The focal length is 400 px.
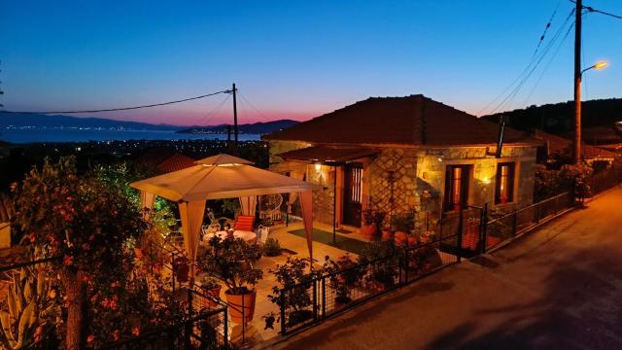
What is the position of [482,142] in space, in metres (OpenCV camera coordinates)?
(5.36, -1.02, 12.62)

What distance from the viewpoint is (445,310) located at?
7.00 metres

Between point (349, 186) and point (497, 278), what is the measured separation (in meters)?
6.12

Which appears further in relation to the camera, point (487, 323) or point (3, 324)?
point (487, 323)

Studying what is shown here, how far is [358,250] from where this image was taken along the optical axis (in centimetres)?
1096

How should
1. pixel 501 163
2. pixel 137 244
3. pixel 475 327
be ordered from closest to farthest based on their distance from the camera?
pixel 475 327 < pixel 137 244 < pixel 501 163

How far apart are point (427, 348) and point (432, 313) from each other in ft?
3.83

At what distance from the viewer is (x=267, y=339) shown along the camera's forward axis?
6125mm

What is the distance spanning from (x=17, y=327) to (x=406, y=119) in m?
11.6

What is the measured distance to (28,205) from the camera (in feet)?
14.4

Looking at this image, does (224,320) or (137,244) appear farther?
(137,244)

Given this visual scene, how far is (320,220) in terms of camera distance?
47.0 ft

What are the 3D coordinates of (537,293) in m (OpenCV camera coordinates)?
(4.38, 2.28, 7.79)

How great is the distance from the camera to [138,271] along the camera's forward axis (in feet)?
23.7

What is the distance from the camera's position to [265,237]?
35.6 feet

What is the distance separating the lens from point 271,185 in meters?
8.20

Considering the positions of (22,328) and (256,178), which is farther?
(256,178)

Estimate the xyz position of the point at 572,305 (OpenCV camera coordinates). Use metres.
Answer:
(4.71, 2.35, 7.26)

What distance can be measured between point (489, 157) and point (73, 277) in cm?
1213

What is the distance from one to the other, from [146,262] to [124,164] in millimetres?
5537

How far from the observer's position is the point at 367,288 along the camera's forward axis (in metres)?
7.88

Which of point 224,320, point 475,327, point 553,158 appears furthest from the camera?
point 553,158

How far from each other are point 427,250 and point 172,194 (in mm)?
5320
